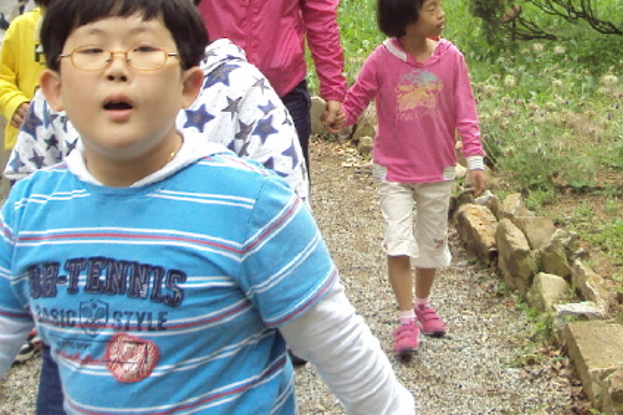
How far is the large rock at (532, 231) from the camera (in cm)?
526.2
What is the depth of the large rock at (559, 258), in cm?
496.5
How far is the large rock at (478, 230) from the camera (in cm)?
561.3
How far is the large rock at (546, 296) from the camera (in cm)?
473.4
